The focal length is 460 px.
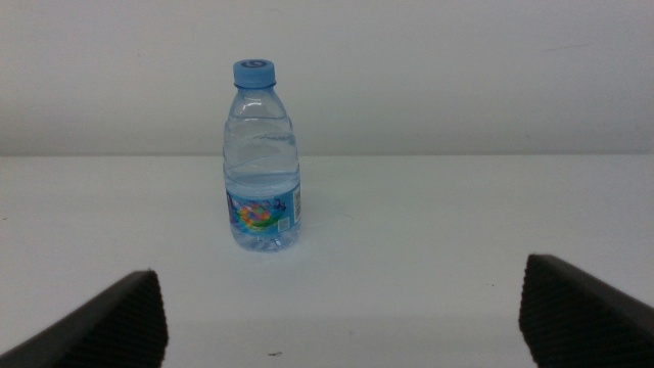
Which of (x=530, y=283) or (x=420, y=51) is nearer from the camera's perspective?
(x=530, y=283)

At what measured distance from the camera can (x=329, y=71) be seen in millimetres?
590

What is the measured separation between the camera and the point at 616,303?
0.094 metres

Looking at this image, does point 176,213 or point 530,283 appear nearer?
point 530,283

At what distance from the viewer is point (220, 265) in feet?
1.345

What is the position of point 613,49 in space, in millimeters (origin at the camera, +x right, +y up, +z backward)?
(368, 171, -580)

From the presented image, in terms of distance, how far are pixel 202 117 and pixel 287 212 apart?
291mm

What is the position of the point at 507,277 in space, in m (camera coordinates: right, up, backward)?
(0.163, -0.080, -0.404)

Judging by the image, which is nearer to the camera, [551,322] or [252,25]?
[551,322]

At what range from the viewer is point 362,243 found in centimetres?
44.1

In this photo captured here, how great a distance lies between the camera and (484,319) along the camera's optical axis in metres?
0.360

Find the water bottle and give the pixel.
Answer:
[262, 153]

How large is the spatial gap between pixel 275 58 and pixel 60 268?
0.338 m

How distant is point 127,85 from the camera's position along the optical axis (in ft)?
1.962

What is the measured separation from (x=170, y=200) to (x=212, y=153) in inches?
6.17

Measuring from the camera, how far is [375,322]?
354 mm

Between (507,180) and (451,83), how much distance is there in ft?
0.476

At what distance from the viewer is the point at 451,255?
1.409ft
